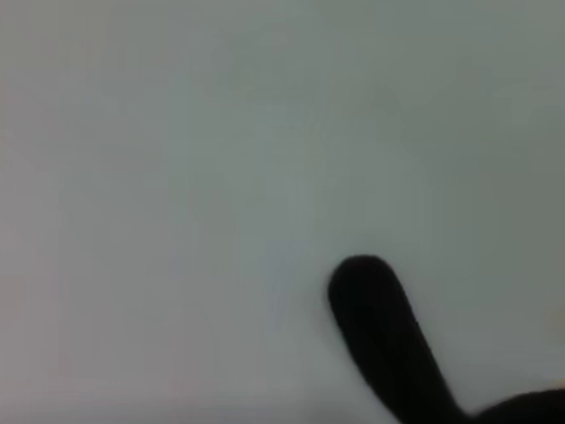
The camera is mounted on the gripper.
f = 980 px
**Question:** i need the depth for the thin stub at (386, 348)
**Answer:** 22.2cm or so.

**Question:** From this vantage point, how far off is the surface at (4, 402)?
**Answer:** About 22.1cm.

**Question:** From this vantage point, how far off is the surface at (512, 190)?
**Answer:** Estimated at 23.8cm.

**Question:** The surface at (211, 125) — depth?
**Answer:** Somewhere near 24.5cm.

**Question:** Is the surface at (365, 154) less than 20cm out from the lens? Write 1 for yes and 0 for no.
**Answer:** 0

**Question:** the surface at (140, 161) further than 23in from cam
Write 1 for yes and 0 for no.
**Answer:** 0

